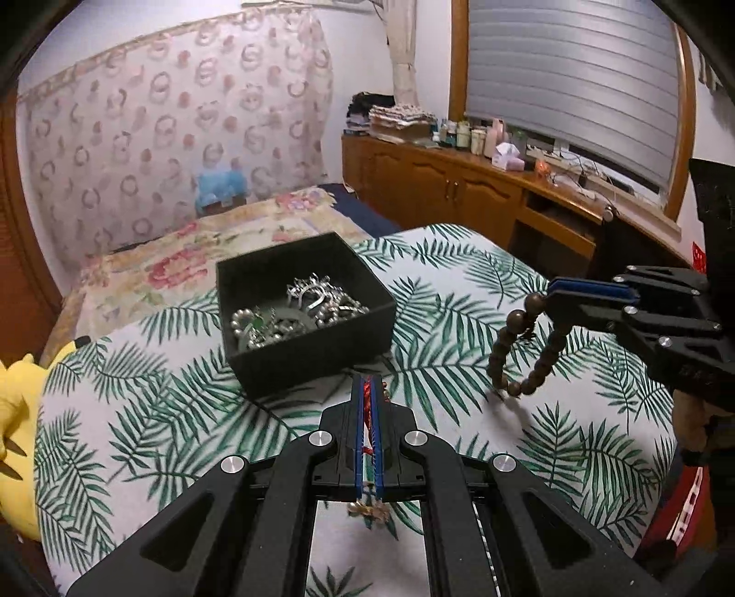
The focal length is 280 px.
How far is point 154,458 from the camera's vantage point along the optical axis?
151 mm

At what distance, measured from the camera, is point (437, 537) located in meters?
0.045

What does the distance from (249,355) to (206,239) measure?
1.100 meters

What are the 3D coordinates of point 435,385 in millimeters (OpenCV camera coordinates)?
(55, 59, 221)

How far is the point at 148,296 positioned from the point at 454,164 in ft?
4.763

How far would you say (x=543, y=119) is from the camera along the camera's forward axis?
1071 mm

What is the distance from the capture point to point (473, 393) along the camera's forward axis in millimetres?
215

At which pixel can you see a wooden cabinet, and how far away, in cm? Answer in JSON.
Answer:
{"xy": [463, 190], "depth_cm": 125.7}

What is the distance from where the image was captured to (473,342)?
25.5 centimetres

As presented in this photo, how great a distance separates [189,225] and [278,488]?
142.8cm

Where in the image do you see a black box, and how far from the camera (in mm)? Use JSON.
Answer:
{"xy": [322, 354], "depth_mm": 203}

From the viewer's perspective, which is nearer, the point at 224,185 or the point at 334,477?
the point at 334,477

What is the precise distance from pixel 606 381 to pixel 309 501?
1.020 ft

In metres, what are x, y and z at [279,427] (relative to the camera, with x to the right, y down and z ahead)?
(-0.064, 0.084, 0.189)

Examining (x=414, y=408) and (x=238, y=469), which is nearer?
(x=238, y=469)

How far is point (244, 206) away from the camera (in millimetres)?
1216

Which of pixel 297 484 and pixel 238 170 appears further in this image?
pixel 238 170

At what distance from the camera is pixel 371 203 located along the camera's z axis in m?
1.970

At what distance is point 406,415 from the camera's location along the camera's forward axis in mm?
96

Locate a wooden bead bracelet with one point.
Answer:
(515,354)
